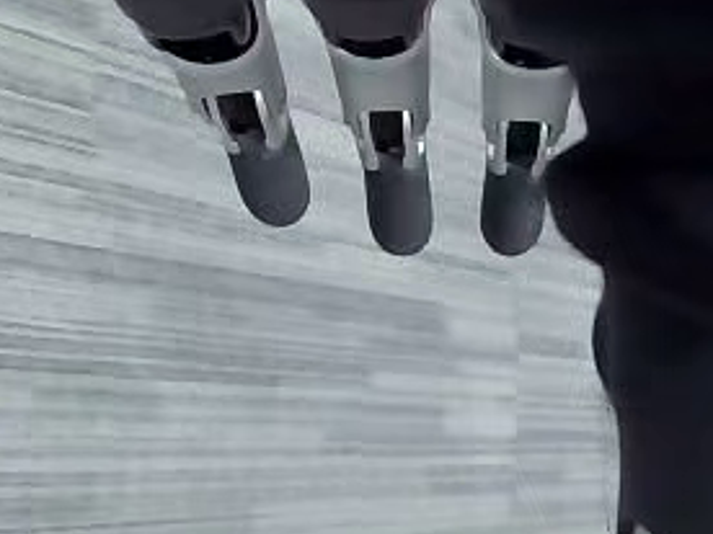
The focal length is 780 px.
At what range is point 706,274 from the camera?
5.9 centimetres

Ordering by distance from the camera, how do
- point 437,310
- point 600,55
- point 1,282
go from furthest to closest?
point 437,310, point 1,282, point 600,55

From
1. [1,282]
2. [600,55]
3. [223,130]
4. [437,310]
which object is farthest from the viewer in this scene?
[437,310]

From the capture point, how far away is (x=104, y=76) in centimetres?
67.7

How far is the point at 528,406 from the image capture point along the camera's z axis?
884mm

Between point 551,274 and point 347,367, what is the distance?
0.306 meters

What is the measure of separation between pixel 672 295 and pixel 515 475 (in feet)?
2.778

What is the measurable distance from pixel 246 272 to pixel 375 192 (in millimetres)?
548

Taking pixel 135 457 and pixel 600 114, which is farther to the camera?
pixel 135 457

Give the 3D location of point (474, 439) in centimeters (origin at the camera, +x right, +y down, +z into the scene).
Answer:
(12.4, 18.8, 83.4)

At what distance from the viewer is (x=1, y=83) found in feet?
2.095

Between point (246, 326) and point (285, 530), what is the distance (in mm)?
184

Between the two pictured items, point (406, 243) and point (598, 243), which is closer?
point (598, 243)

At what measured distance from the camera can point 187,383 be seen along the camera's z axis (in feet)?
2.233

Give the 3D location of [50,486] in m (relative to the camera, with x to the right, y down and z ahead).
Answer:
(-0.214, 0.161, 0.619)

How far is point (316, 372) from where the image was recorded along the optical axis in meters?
0.745

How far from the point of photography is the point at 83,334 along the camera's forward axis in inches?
25.36

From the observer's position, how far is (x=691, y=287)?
0.060m

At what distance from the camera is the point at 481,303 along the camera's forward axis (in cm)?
86.2

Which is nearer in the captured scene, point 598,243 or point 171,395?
point 598,243

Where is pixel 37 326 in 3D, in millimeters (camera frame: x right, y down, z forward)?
(-220, 46, 629)

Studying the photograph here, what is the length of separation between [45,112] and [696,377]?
2.127ft

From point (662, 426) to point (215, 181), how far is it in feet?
2.191
